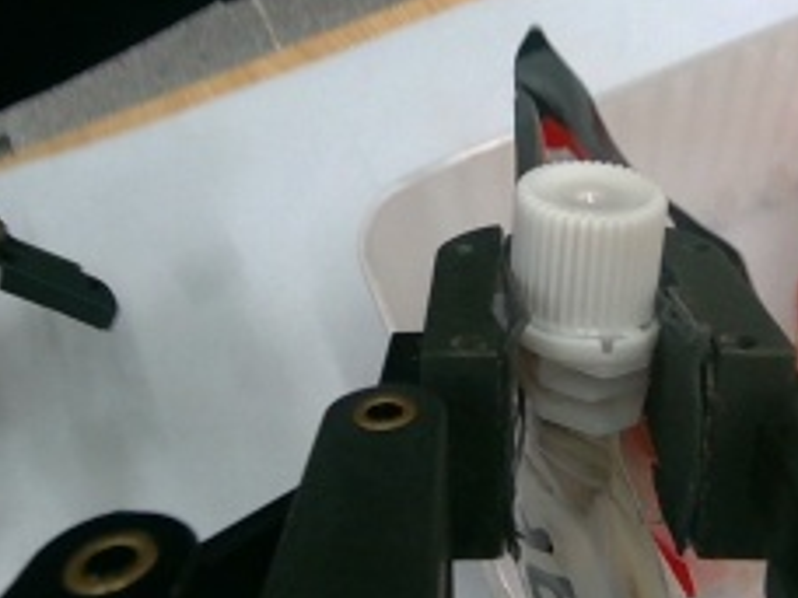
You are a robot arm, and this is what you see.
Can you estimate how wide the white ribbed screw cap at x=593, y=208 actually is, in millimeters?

17 mm

